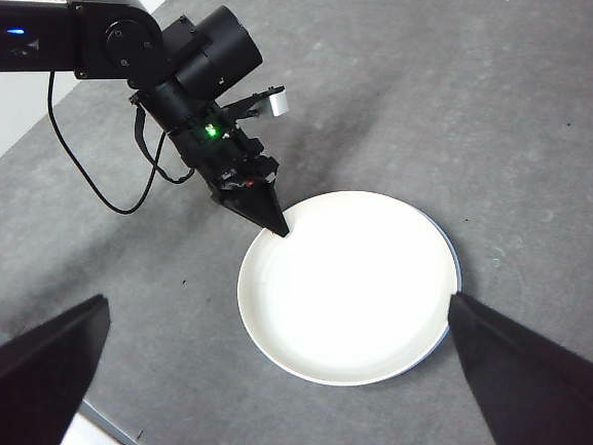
**Which way to the black arm mount at <93, 31> from the tool tip, left or right?**
left

**For the white plate at <344, 296>, what's the left/right correction for the gripper in mm?**
64 right

**How far back from the lens is the black arm mount at <93, 31> in mm?**
343

